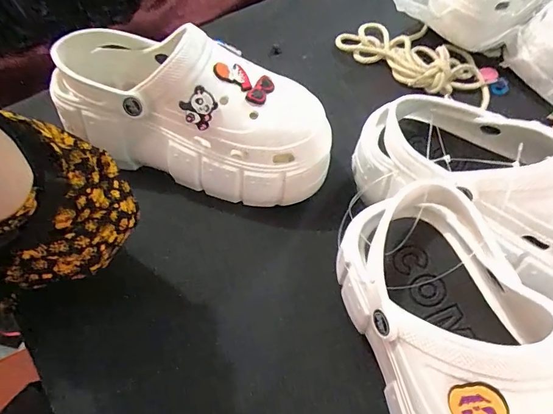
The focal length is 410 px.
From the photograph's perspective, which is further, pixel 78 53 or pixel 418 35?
pixel 418 35

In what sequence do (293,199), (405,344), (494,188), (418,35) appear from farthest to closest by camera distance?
1. (418,35)
2. (293,199)
3. (494,188)
4. (405,344)

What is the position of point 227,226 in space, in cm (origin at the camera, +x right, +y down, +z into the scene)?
(-4.5, 1.8, 37.1)

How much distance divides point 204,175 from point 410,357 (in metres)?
0.220

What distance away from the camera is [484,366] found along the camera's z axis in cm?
19.7

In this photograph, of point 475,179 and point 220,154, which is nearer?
point 475,179

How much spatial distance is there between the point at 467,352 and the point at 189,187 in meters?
0.269

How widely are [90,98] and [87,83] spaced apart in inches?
0.52

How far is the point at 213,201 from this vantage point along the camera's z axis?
38.2 cm

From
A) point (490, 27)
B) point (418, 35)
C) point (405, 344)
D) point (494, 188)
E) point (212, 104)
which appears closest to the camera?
point (405, 344)

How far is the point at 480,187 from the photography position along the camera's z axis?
28.3cm

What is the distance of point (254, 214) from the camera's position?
378 mm

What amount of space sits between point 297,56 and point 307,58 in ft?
0.042

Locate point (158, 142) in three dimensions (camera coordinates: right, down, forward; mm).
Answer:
(-104, -57, 354)

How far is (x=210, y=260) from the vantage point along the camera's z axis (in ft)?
1.157

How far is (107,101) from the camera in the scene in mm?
336

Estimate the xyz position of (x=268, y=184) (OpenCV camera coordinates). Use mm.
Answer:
(-6, -19, 340)

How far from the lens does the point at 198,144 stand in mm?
342

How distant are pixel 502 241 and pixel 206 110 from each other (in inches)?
9.58

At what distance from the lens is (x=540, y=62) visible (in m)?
0.425

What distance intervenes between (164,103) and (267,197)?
0.114 metres

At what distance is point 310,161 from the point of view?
32.9cm

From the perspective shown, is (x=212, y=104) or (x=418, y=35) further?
(x=418, y=35)
